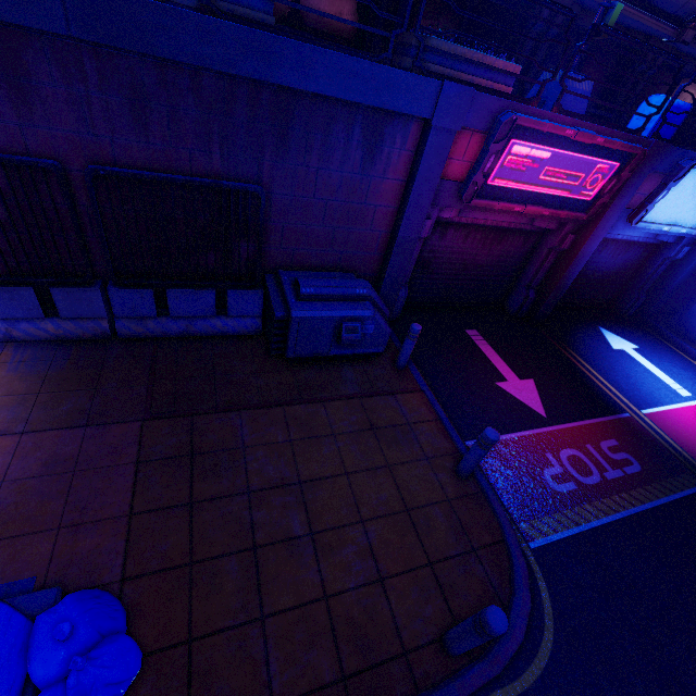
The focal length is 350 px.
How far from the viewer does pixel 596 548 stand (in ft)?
17.4

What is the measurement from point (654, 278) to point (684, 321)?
5.53 ft

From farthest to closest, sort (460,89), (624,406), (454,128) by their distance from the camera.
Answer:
(624,406), (454,128), (460,89)

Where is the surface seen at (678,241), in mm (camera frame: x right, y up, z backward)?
(10188, 3273, -10742)

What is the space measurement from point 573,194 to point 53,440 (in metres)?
10.3

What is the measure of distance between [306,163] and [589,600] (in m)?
7.72

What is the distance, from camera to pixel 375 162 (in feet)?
20.2

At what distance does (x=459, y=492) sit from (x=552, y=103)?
776cm

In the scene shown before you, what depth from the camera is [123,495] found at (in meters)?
4.30

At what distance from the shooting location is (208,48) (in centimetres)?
434

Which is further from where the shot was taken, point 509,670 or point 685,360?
point 685,360

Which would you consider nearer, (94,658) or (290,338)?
(94,658)

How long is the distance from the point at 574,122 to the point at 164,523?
30.5 feet

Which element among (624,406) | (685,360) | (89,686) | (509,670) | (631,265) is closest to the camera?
(89,686)

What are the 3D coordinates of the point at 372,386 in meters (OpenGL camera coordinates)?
(0.47, -0.74, -6.66)

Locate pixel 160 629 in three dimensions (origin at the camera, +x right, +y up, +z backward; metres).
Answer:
(-1.86, -2.79, -3.45)

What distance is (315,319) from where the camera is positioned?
597cm

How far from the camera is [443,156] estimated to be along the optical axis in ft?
20.2

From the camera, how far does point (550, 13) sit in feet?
34.2

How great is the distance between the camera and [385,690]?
11.4 feet

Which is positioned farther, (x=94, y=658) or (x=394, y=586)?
(x=394, y=586)

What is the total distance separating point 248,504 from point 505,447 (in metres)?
4.64

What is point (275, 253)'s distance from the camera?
6.75 m
